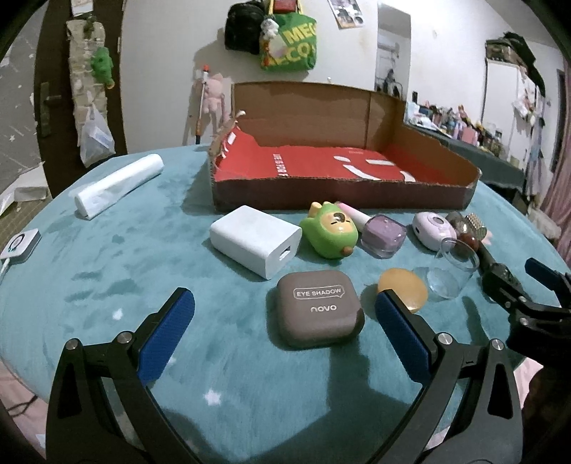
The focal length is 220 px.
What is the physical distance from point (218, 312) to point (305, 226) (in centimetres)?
9.1

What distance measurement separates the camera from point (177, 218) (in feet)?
0.680

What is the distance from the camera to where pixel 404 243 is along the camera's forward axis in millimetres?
188

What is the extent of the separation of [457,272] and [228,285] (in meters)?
0.166

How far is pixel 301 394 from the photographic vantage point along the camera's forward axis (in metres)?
0.086

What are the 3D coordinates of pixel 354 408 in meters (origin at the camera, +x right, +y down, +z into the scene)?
(0.035, 0.089, 0.077)

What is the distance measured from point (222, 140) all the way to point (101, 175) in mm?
321

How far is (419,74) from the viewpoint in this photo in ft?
3.632

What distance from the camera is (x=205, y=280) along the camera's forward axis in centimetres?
14.5

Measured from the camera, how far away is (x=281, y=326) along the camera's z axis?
108 mm

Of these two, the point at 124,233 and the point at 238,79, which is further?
the point at 238,79

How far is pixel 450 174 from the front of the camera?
273 mm

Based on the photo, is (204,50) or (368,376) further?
(204,50)

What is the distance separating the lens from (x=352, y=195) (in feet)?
0.711

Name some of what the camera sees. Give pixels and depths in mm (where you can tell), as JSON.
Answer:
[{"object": "clear cup", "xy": [451, 273]}, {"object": "red floor", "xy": [321, 168], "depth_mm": 328}, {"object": "green toy", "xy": [330, 232], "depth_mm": 156}, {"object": "brown eye-shadow case", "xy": [316, 312], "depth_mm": 110}, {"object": "orange puck", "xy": [403, 293]}, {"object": "white charger", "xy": [255, 241], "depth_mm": 148}]

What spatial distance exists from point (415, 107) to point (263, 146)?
4.508 feet

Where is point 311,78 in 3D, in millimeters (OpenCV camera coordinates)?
(174, -931, 1140)

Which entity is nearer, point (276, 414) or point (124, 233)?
point (276, 414)
